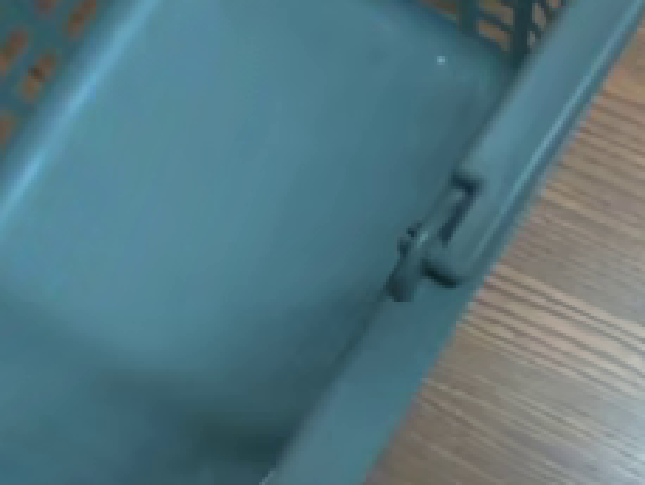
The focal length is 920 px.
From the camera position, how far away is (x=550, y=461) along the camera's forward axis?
1.402 feet

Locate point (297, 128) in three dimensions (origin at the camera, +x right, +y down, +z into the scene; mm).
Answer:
(-11, -58, 474)

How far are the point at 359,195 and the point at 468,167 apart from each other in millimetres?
283

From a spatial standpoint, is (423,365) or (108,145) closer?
(423,365)

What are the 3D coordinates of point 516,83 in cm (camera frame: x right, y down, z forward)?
(3.9, -3.2, 17.9)

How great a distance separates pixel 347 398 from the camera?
17.8 centimetres

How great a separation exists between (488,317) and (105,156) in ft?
0.699

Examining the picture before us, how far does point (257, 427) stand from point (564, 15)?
0.307 m

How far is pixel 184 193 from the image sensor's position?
48.0 cm

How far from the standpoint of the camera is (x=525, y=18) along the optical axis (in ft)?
1.271

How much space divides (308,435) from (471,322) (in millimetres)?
283

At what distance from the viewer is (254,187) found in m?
0.472

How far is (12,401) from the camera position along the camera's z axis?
0.476 m

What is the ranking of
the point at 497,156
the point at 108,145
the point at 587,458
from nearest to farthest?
the point at 497,156 → the point at 587,458 → the point at 108,145

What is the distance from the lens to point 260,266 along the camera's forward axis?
1.520ft

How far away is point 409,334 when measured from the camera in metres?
0.179

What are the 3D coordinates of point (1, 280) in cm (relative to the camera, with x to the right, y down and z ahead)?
(-15.9, 2.0, 49.0)

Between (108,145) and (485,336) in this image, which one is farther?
(108,145)

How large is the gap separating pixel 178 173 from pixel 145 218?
2.8cm

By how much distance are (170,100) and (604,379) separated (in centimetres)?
26.2

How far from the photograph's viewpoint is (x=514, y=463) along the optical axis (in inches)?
16.97

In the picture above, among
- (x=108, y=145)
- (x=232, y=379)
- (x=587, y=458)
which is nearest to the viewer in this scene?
(x=587, y=458)

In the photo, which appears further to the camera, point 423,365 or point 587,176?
point 587,176
